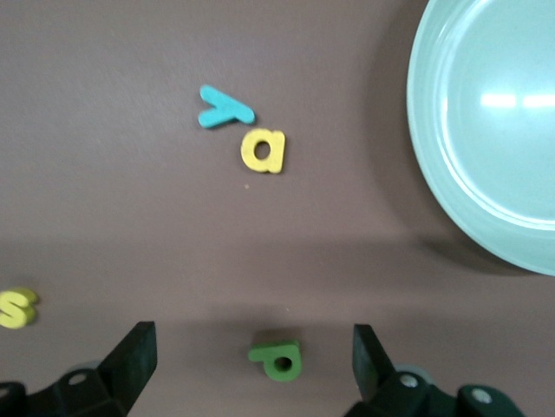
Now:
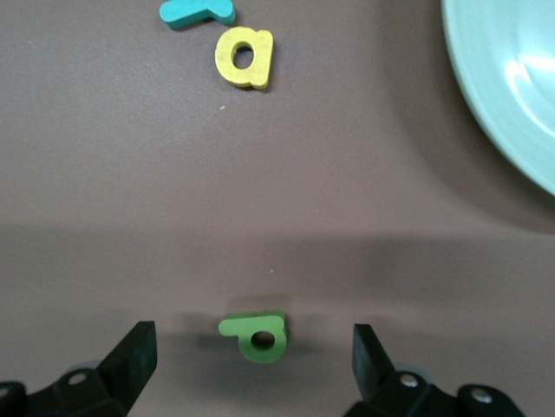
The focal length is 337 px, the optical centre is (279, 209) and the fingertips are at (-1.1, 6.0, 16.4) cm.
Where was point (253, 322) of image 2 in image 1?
[275, 350]
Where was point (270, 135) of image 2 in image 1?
[283, 205]
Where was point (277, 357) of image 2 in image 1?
[294, 376]
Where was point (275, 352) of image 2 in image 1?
[293, 372]
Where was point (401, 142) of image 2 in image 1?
[384, 209]
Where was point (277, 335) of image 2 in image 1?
[294, 359]
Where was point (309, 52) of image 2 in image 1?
[312, 147]
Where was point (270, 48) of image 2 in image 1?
[283, 144]
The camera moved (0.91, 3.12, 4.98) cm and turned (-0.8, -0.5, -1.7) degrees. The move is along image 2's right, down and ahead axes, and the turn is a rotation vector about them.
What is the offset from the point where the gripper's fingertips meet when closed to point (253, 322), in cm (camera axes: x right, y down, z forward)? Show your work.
Same point in image 1: (275, 350)
Lens distortion: small
Corrected for the turn = (275, 350) rotated by (0.8, 0.5, 1.7) degrees = (274, 344)
Parallax in y = 344 - 322 = 22 px
Pixels from centre = 344 - 209 = 135 px
Depth = (focal length × move down - pixels from centre × move ahead) / parallax = (337 × 3.12 - 135 × 4.98) / 22 = (1051.44 - 672.3) / 22 = 379.14 / 22 = 17.2 cm
Right of the camera = (x - centre x) × depth / focal length = (253 - 279) × 17.2 / 337 = -1.3 cm
Down from the camera = (y - centre y) × depth / focal length = (322 - 209) × 17.2 / 337 = 5.8 cm
Offset = (right, down, depth) - fingertips = (-1.3, 5.8, 17.2) - (-1.1, 6.0, 16.4) = (-0.2, -0.2, 0.8) cm
Is that point where the fingertips would close? maybe
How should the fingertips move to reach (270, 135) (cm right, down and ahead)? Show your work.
Same point in image 1: (283, 205)
Lens distortion: small
Corrected for the turn = (283, 205) rotated by (0.8, 0.5, 1.7) degrees = (286, 200)
Parallax in y = 200 - 135 = 65 px
Pixels from centre = 200 - 209 = -9 px
Depth = (focal length × move down - pixels from centre × move ahead) / parallax = (337 × 3.12 - (-9) × 4.98) / 65 = (1051.44 - (-44.82)) / 65 = 1096.26 / 65 = 16.9 cm
Right of the camera = (x - centre x) × depth / focal length = (270 - 279) × 16.9 / 337 = -0.5 cm
Down from the camera = (y - centre y) × depth / focal length = (135 - 209) × 16.9 / 337 = -3.7 cm
Offset = (right, down, depth) - fingertips = (-0.5, -3.7, 16.9) - (-1.1, 6.0, 16.4) = (0.6, -9.7, 0.5) cm
Is that point where the fingertips would close? no
